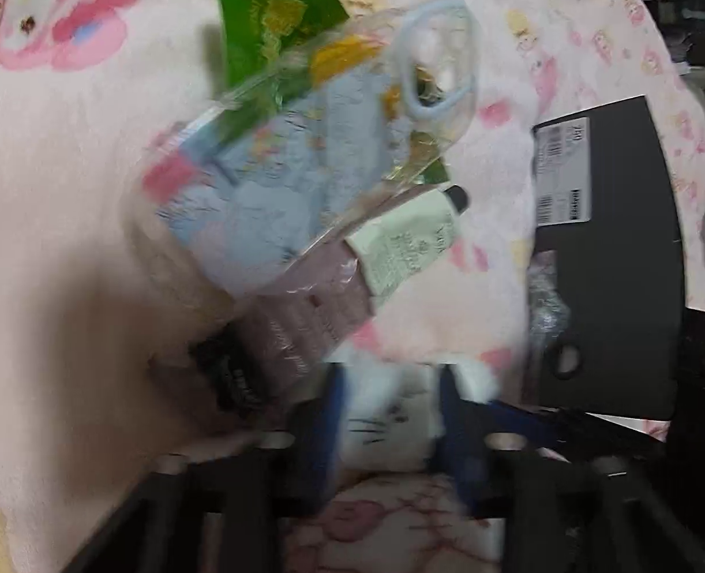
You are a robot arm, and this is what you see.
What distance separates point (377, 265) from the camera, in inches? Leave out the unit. 5.0
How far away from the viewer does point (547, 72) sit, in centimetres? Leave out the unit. 25.3
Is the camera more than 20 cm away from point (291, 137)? no
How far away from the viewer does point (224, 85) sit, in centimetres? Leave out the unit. 10.5
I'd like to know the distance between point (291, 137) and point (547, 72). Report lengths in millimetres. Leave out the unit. 298
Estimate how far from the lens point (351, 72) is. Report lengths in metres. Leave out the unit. 0.097
